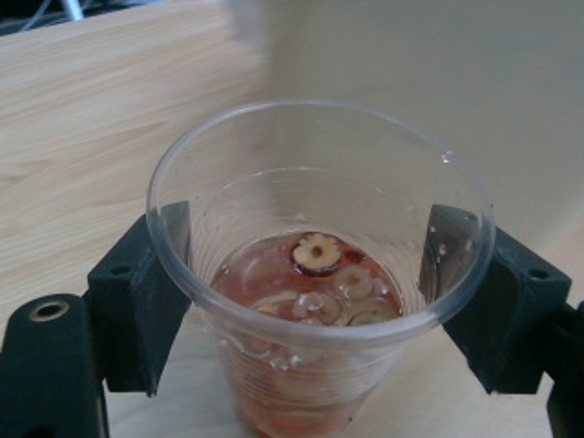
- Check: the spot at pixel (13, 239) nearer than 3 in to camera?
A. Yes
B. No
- B. No
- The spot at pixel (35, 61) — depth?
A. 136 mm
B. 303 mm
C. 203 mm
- B. 303 mm
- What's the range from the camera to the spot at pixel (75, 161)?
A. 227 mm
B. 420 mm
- A. 227 mm
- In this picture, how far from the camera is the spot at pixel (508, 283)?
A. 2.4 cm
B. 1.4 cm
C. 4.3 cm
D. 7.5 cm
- D. 7.5 cm
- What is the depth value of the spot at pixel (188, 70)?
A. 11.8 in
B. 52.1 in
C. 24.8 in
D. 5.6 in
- A. 11.8 in
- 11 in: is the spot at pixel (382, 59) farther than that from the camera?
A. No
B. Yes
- A. No
